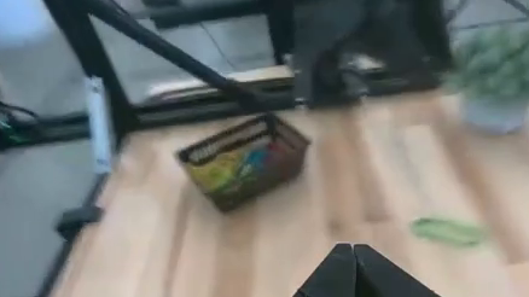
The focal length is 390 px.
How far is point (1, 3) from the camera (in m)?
2.955
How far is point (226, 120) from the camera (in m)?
0.680
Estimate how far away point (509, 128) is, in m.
0.549
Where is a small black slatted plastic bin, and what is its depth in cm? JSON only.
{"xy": [224, 163], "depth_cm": 54.3}
